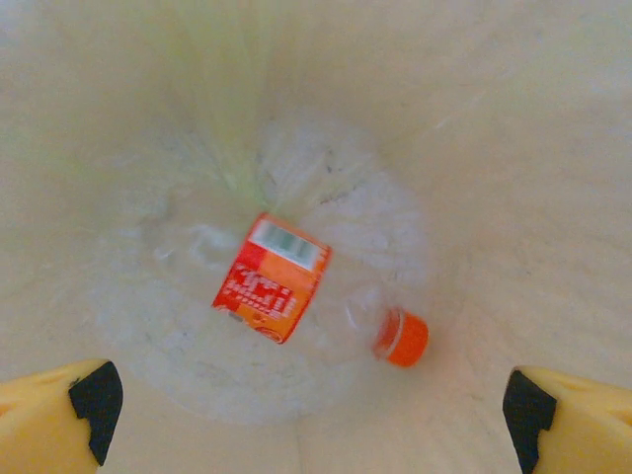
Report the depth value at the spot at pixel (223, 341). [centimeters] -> 25.5cm
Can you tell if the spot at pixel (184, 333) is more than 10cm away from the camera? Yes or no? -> yes
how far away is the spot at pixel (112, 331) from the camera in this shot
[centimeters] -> 24.8cm
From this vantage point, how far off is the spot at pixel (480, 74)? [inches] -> 9.5in
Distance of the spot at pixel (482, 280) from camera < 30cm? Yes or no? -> yes
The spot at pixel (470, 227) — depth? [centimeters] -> 25.4cm
